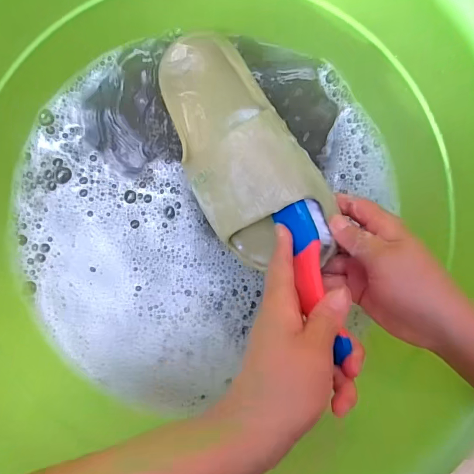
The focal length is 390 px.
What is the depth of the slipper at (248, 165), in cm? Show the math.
Opposite edges: (199, 33), (326, 218)
Physical span parallel to the image plane ≈ 18.6 cm
Apparent span = sqrt((326 - 199)^2 + (218 - 33)^2) = 224 px
Distance = focal length * physical span / apparent span = 390 * 18.6 / 224 = 32.4 cm
